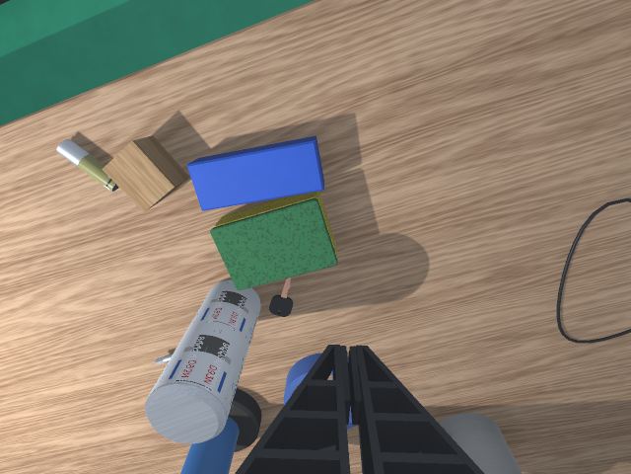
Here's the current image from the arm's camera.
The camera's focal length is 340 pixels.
**Question:** Which one is less deep in the scene, the can seen at (x=205, y=367) or the key seen at (x=282, y=301)?
**Answer:** the can

**Question:** What's the camera's distance to the spot at pixel (x=100, y=413) (centimetres)?
**Answer:** About 41.3 cm from the camera.

**Question:** How far is the spot at pixel (x=331, y=119) from me, looking through this camera (centimetres)?
**Answer:** Somewhere near 27.2 cm.

**Question:** For the block seen at (x=257, y=174) and the mug seen at (x=481, y=442), whose distance to the camera is larger?
**Answer:** The farther one is the mug.

